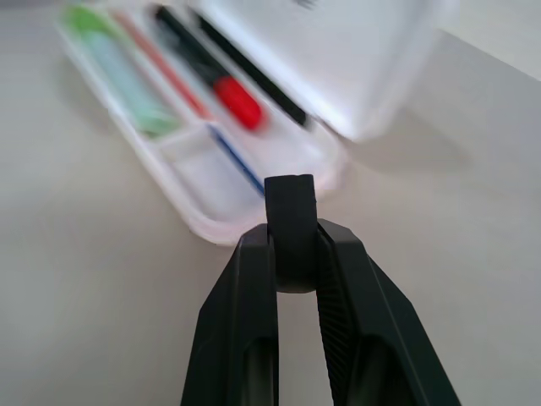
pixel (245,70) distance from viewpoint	22.2 cm
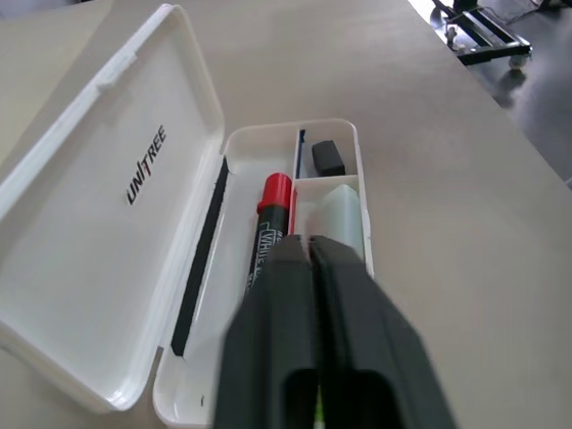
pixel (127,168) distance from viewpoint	15.2 cm
